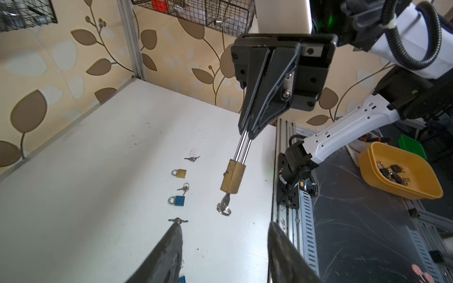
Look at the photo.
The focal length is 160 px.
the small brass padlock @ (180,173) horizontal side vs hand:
left
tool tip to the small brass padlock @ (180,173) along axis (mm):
344
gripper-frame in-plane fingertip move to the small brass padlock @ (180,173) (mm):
140 to the left, then 219 down
